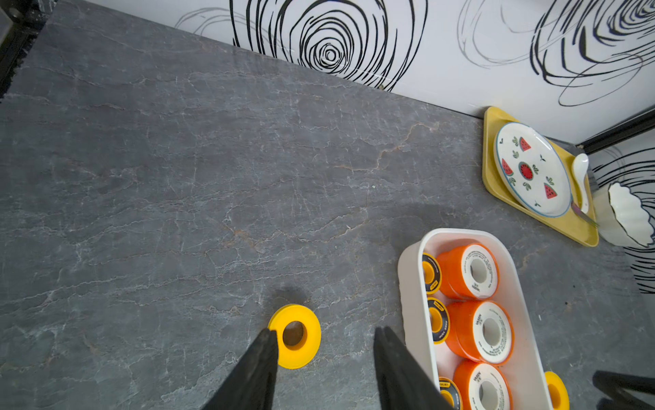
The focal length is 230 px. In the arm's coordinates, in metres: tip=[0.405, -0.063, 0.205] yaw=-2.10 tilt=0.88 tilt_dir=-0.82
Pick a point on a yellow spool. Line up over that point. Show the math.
Yellow spool: pixel (294, 356)
Spot straight below the gripper: (275, 315)
Error right in the image ~ 0.022 m
Error up in the image ~ -0.038 m
Image right, in the arm's axes = (cos(yaw), sin(yaw)) = (cos(-2.10), sin(-2.10)) = (-0.505, -0.863)
Image up, in the arm's axes = (-sin(yaw), cos(yaw)) = (0.863, -0.505)
Move = error right * image right + error up * image up = 0.022 * (-0.505, -0.863) + (-0.038) * (0.863, -0.505) = (-0.044, 0.000) m
Target = tip + move = (0.405, -0.063) + (-0.044, 0.000) = (0.361, -0.063) m
Distance to move = sqrt((-0.044)**2 + 0.000**2) = 0.044 m
Already lined up (within 0.02 m)? 0.044 >= 0.02, so no
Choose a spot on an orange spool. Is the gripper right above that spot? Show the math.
Orange spool: pixel (469, 267)
Spot straight below the gripper: (275, 315)
Error right in the image ~ 0.255 m
Error up in the image ~ 0.052 m
Image right, in the arm's axes = (cos(yaw), sin(yaw)) = (cos(-2.10), sin(-2.10)) = (-0.505, -0.863)
Image up, in the arm's axes = (-sin(yaw), cos(yaw)) = (0.863, -0.505)
Move = error right * image right + error up * image up = 0.255 * (-0.505, -0.863) + 0.052 * (0.863, -0.505) = (-0.084, -0.246) m
Target = tip + move = (0.405, -0.063) + (-0.084, -0.246) = (0.321, -0.309) m
Distance to move = sqrt((-0.084)**2 + (-0.246)**2) = 0.260 m
Lined up (within 0.02 m)? 0.260 >= 0.02, so no
